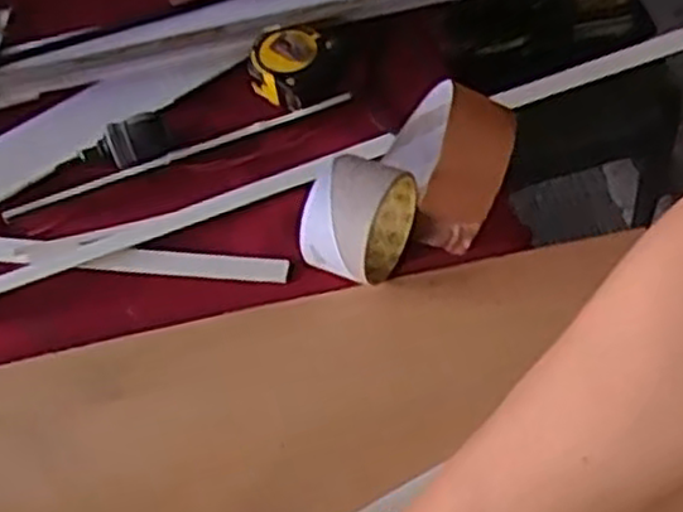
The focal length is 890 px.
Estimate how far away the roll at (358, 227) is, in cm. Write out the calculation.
Opposite edges: (377, 161), (337, 277)
True size ~ 8.3 cm
Size in the image = sqrt((377 - 337)**2 + (277 - 161)**2) = 123 px
Distance = focal length * true size / size in the image = 890 * 8.3 / 123 = 60.1 cm
